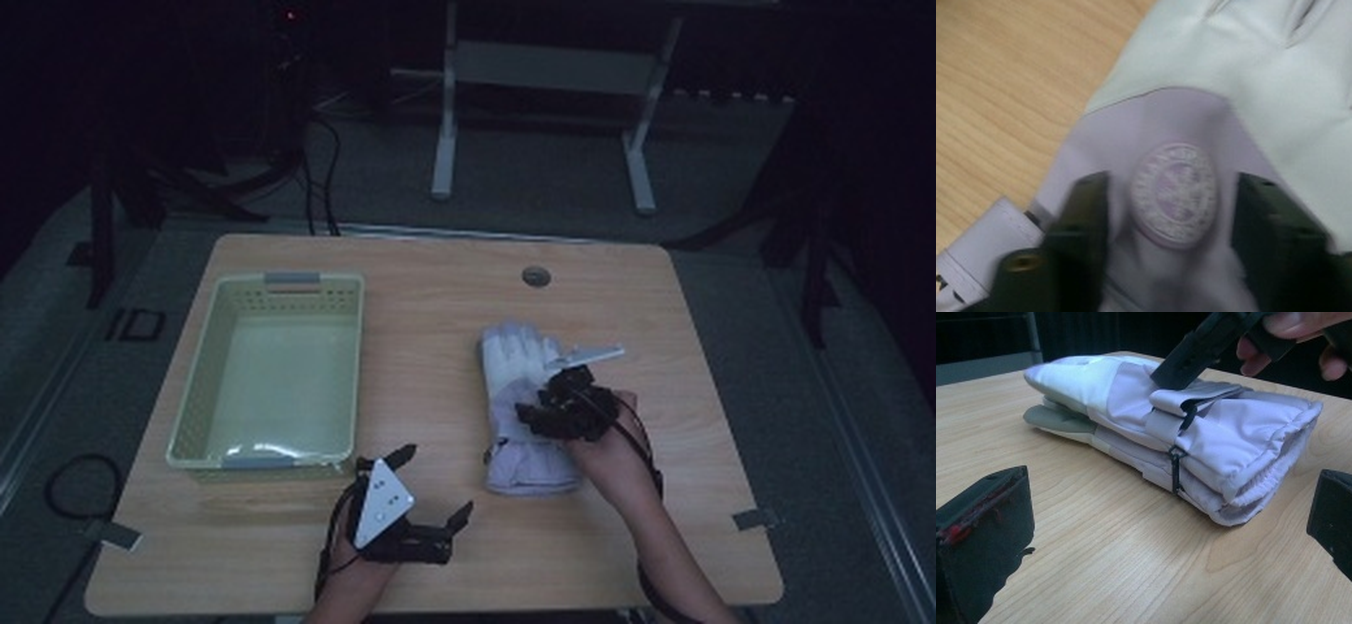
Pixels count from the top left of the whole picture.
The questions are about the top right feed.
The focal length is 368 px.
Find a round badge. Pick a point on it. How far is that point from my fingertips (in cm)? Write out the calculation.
Where the fingertips would meet: at (1164, 208), depth ≈ 11.2 cm
Round badge: at (1172, 193), depth ≈ 9.2 cm
Forward = object depth - fingertip depth = 9.2 - 11.2 = -2.0 cm
Right of the fingertips ≈ 0.0 cm
Down from the fingertips ≈ -0.5 cm
Distance = √(forward² + right² + down²) = √((-2.0)² + 0.0² + (-0.5)²) = 2.1 cm
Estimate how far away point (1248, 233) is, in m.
0.086
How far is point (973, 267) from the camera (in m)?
0.096
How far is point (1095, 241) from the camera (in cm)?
7.8
